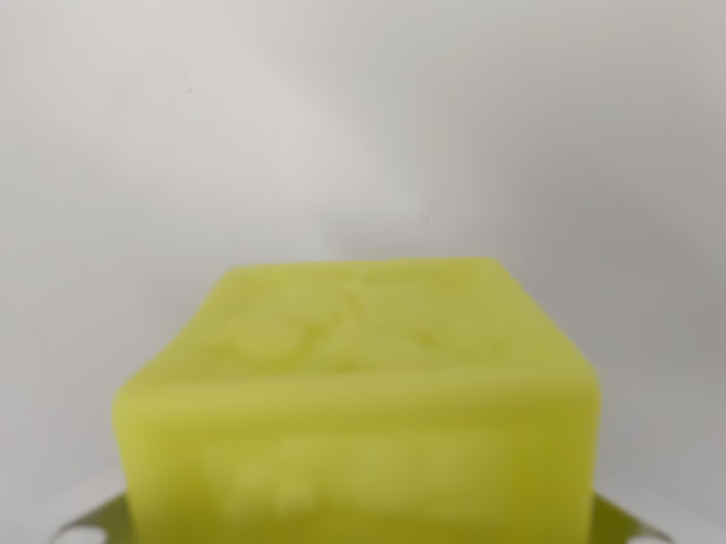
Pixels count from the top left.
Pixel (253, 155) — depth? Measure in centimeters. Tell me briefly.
The camera is separated from pixel (253, 155) by 16.1 centimeters.
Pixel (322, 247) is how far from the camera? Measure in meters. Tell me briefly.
Measured from the camera, pixel (322, 247) is 0.168 meters away.
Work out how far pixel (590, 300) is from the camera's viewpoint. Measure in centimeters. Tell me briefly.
The depth of pixel (590, 300) is 17.1 centimeters.
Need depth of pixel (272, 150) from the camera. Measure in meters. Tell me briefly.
Pixel (272, 150) lies at roughly 0.161 meters from the camera.
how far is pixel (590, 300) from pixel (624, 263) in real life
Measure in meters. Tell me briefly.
The estimated distance from pixel (590, 300) to pixel (624, 263) is 0.014 meters.
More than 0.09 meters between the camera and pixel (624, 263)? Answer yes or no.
Yes.
